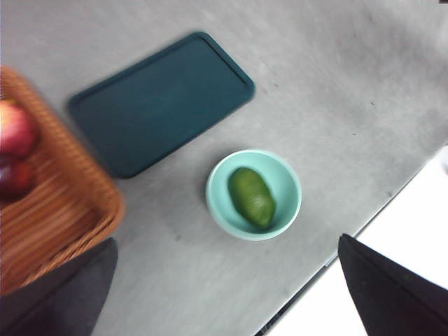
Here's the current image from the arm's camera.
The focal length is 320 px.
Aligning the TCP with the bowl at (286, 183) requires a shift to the right.
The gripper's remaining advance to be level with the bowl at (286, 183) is 29.0 cm.
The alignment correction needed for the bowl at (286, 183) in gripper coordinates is 7.7 cm right and 9.9 cm down.
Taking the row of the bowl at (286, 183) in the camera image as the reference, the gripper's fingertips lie below it.
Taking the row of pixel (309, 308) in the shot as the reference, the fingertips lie above it.
